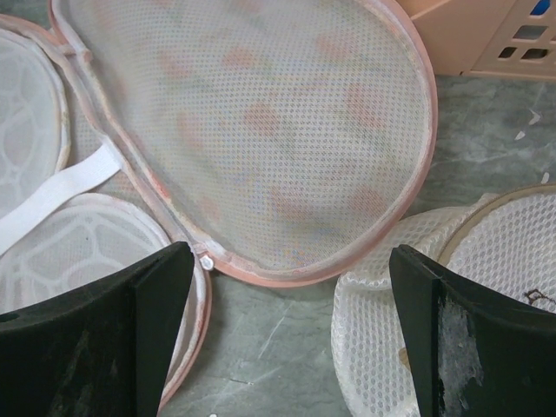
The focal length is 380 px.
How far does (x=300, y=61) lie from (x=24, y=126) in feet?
0.695

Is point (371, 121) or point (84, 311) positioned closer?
point (84, 311)

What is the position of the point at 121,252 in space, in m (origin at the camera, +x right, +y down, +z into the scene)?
(-0.103, 0.029, 0.257)

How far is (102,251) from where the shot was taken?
262 millimetres

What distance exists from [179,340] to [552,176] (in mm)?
253

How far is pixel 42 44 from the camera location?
27.7cm

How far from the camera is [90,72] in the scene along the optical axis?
10.70 inches

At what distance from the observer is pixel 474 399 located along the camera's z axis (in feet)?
0.238

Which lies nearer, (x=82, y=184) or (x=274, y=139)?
(x=274, y=139)

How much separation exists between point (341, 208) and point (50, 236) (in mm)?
199

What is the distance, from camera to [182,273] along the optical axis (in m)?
0.139

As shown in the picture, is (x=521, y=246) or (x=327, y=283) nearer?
(x=521, y=246)

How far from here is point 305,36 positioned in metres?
0.230

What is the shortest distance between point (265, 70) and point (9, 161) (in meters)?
0.206

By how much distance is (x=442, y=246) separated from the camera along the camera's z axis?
0.208 metres

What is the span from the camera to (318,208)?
0.684ft

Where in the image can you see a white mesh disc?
(555, 252)

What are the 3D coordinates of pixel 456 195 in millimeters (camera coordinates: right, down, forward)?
(116, -8, 236)
